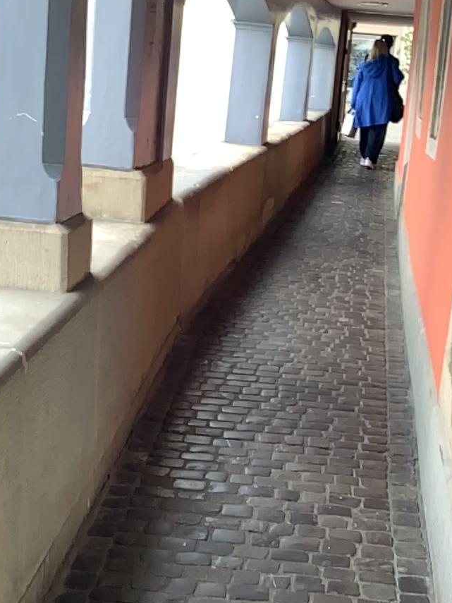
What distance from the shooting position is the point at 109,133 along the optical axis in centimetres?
425

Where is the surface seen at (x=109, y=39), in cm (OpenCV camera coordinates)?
(-42, -94, 419)

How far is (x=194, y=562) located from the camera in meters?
3.08

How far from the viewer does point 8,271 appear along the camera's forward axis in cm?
298

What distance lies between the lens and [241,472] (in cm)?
376

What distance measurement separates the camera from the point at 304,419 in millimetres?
4303

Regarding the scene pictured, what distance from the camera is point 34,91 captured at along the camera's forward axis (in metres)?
2.97

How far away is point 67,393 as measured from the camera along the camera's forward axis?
9.59ft

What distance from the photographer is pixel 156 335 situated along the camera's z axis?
4492mm

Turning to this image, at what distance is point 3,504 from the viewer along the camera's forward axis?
2375 mm
